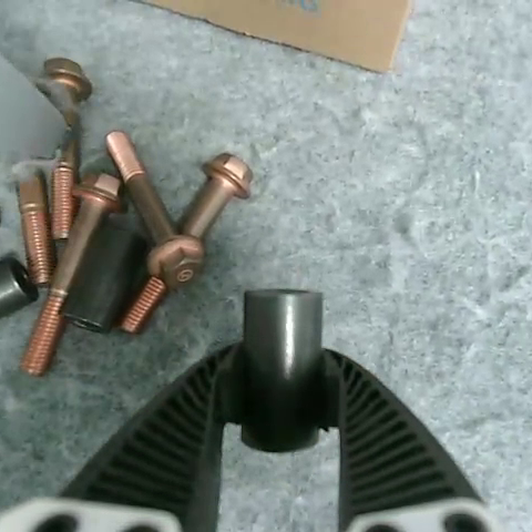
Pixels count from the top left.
Length of the copper bolt at (x=32, y=188)? Answer in a sentence.
The length of the copper bolt at (x=32, y=188) is about 1.6 inches.
The copper bolt at (x=32, y=188) is how far from the box at (x=357, y=32)? Answer in a sentence.
The Euclidean distance from the box at (x=357, y=32) to the copper bolt at (x=32, y=188) measures 5.5 inches.
